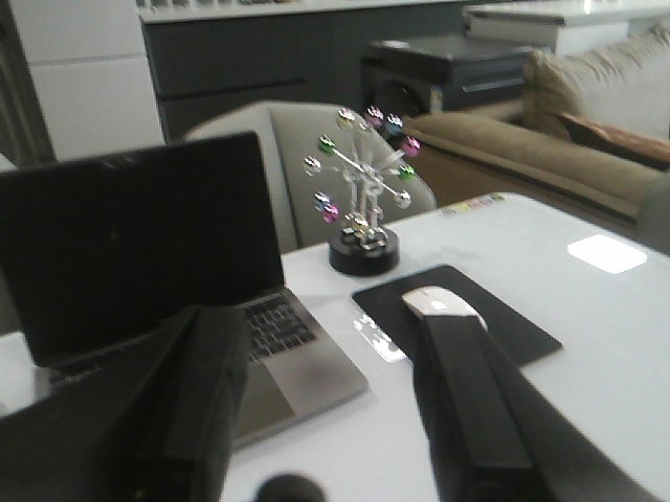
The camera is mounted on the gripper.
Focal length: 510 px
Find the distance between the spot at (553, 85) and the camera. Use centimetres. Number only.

172.9

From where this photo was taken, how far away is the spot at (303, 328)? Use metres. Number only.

0.606

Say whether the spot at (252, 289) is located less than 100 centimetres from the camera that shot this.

Yes.

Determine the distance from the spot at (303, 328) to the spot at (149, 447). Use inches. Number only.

21.1

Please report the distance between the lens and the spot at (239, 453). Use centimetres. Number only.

46.2

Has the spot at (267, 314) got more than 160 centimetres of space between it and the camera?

No.

